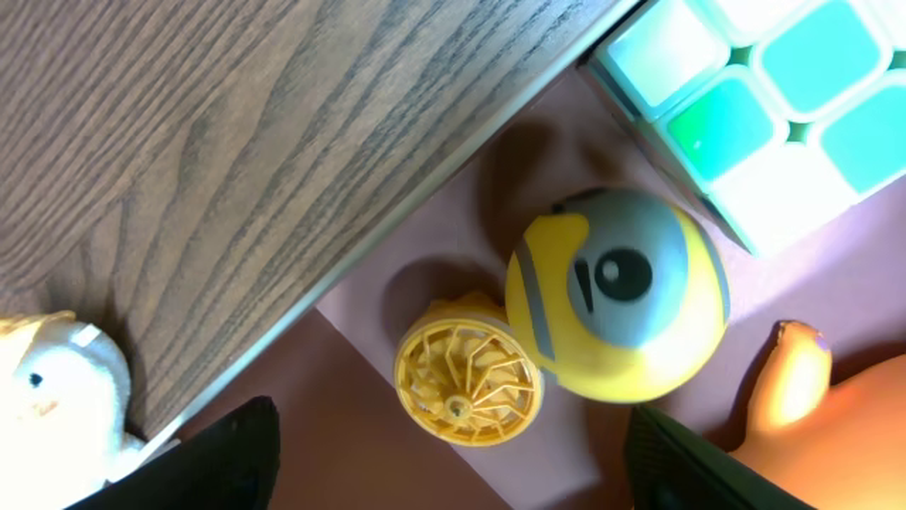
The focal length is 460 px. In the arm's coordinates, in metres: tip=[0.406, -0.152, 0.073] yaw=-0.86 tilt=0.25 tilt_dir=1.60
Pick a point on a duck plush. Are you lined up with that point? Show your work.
Duck plush: at (67, 446)
Spot straight below the gripper: (486, 310)
Gap right in the image ≈ -0.169 m
Gap up in the image ≈ -0.071 m
Image right, in the arm's axes = (cos(yaw), sin(yaw)) = (cos(-0.86), sin(-0.86)) = (0.652, -0.758)
Image up, in the arm's axes = (-sin(yaw), cos(yaw)) = (0.758, 0.652)
Move = gap right × image right + gap up × image up = -0.169 × (0.652, -0.758) + (-0.071) × (0.758, 0.652) = (-0.164, 0.082) m
Goal = tip + move = (0.406, -0.152) + (-0.164, 0.082) = (0.242, -0.070) m
Distance to move = √((-0.164)² + 0.082²) = 0.183 m
Lined up (within 0.02 m)? 0.183 ≥ 0.02, so no
